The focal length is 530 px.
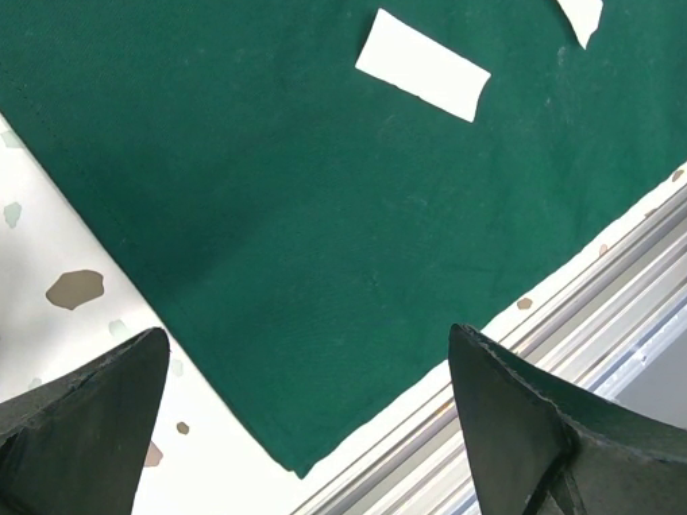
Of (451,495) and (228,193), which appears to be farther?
(451,495)

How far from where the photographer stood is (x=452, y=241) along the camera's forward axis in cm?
26.6

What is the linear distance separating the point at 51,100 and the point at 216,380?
0.413 ft

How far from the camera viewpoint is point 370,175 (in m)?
0.229

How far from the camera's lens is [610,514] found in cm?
6.6

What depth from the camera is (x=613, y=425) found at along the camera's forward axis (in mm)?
80

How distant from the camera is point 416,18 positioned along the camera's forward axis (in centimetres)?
21.3

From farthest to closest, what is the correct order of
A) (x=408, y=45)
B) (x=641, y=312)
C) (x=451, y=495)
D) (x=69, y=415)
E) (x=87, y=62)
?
(x=641, y=312) > (x=451, y=495) > (x=408, y=45) > (x=87, y=62) > (x=69, y=415)

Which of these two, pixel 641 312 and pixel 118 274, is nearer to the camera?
pixel 118 274

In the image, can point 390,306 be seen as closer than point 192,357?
No

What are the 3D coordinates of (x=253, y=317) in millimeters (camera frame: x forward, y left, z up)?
(223, 38, -25)

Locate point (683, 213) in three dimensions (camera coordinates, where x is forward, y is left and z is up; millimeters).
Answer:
(375, -243, 31)

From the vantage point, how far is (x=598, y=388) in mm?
388

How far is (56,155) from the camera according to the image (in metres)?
0.167

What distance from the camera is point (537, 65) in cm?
25.5

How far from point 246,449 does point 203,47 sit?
0.177 m

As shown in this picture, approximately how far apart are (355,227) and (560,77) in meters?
0.135

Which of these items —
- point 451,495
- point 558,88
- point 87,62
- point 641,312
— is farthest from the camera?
point 641,312

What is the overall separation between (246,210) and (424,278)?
0.102 meters

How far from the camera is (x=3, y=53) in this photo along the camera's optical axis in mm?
151

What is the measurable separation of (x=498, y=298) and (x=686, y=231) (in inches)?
7.46

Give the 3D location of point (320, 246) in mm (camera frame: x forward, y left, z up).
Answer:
(228, 10, 5)

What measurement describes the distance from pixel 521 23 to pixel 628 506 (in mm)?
232
